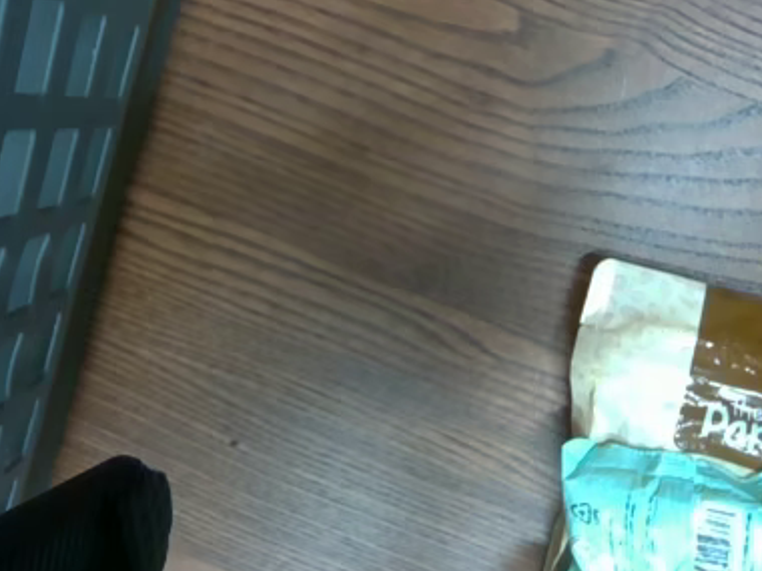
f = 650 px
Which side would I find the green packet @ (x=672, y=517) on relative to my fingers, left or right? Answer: Right.
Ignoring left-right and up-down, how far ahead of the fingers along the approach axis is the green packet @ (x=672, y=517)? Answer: Around 101 mm to go.
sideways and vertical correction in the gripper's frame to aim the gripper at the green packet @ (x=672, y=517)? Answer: It's 73 mm to the right and 114 mm down.
